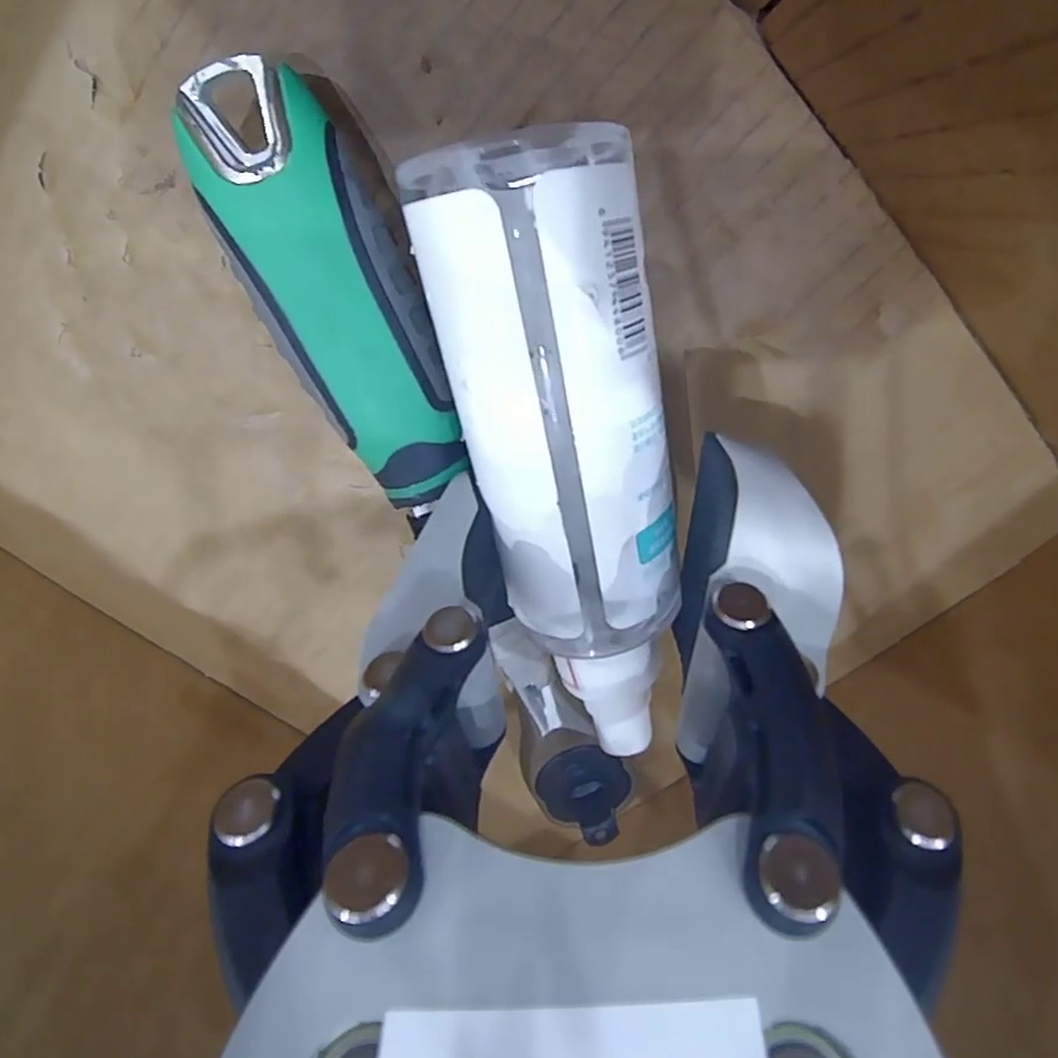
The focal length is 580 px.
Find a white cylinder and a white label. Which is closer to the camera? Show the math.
White cylinder: at (525, 228), depth ≈ 8.3 cm
White label: at (680, 1042), depth ≈ 4.7 cm
Compare the depths: 4.7 < 8.3
Closer to the camera: white label
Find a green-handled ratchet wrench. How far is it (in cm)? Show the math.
Position in the image: (296, 219)
Edges: (261, 319), (397, 251)
Size in the image = √((397 - 261)² + (319 - 251)²) = 152 px
Actual size ≈ 3.0 cm
Depth = focal length · actual size / size in the image = 580 · 3.0 / 152 = 11.4 cm
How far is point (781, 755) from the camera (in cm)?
6.9
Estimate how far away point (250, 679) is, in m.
0.17
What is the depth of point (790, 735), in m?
0.07
